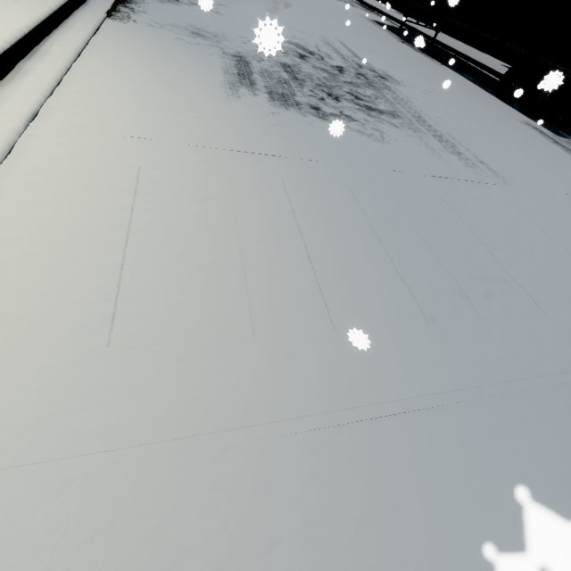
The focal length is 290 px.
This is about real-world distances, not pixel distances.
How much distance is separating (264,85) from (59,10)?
3.17 m

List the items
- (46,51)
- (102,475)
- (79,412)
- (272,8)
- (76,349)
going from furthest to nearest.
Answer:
(272,8) > (46,51) > (76,349) > (79,412) > (102,475)

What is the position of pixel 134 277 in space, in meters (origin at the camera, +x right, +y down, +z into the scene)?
(-1.00, -0.05, 1.89)

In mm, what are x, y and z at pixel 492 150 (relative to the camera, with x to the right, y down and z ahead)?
(4180, -2735, 5777)

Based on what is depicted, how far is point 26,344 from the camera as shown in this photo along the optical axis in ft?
4.87

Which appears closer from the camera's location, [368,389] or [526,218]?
[368,389]

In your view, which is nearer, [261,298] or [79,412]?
[79,412]

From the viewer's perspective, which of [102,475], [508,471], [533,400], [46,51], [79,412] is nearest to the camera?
[102,475]

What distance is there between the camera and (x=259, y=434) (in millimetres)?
1483

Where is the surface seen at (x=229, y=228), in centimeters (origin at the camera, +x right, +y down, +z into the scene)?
(-47, -48, 243)

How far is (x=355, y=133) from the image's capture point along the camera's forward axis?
455 centimetres

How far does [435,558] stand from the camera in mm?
1326

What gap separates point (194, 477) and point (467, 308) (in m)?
2.43

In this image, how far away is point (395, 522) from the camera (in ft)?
4.52

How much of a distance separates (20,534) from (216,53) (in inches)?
275

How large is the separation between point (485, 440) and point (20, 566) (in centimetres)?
231

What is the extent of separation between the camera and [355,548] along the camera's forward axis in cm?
128

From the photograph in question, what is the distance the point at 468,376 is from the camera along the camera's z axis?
2029 mm

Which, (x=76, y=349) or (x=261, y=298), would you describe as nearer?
(x=76, y=349)

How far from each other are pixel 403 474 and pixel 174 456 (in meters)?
1.19

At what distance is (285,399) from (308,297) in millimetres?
783

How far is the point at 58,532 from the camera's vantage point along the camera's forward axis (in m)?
1.10

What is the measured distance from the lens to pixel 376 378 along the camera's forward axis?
6.07 feet
